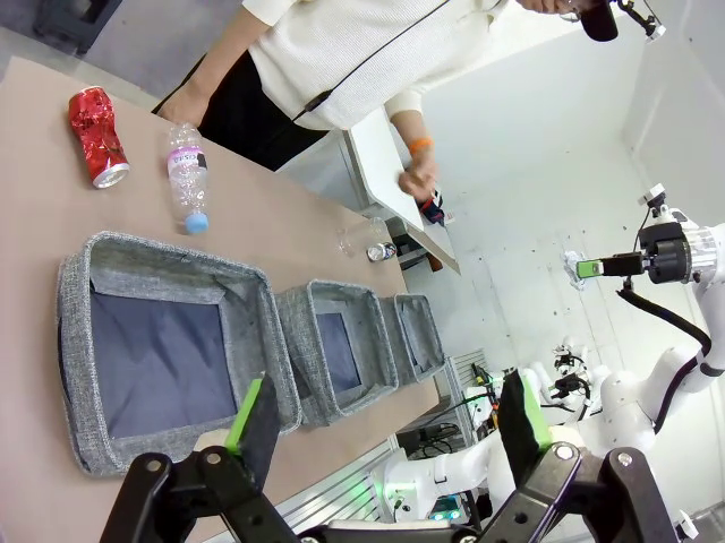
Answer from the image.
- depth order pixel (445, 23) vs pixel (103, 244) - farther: Pixel (445, 23)
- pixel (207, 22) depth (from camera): 145.2 cm
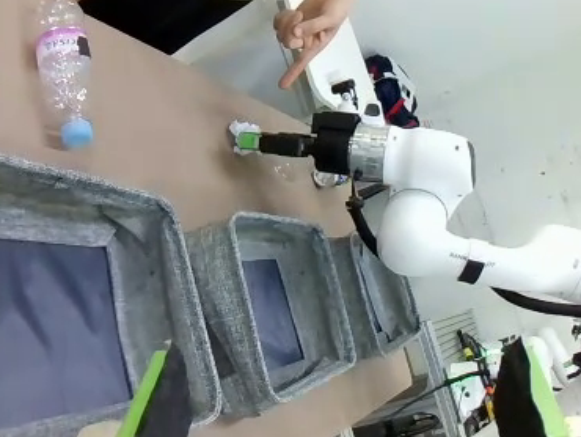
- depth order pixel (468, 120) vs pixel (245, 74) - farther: Pixel (468, 120)
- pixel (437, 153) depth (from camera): 75.4 cm
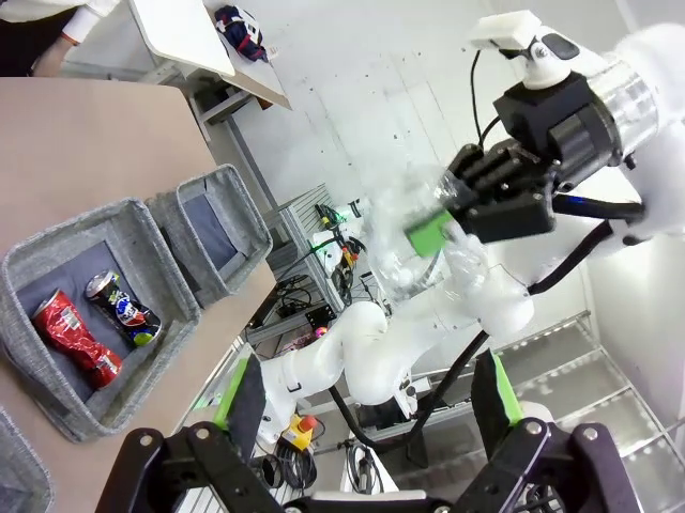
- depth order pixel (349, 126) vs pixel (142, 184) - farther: Pixel (349, 126)
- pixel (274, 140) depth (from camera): 343.6 cm
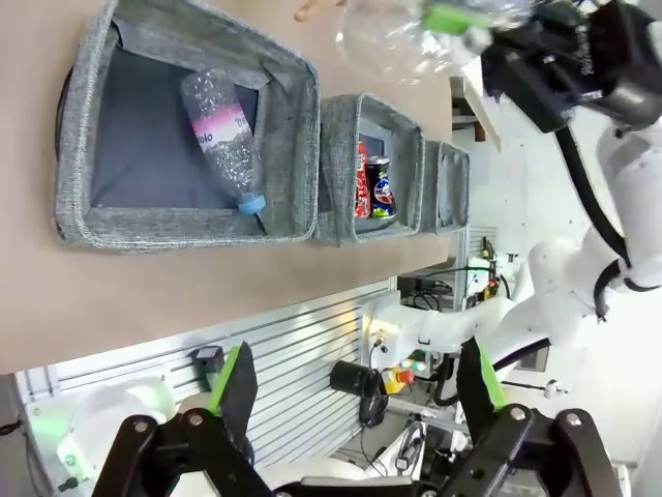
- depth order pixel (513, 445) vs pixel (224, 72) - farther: Pixel (224, 72)
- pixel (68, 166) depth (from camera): 21.9 cm
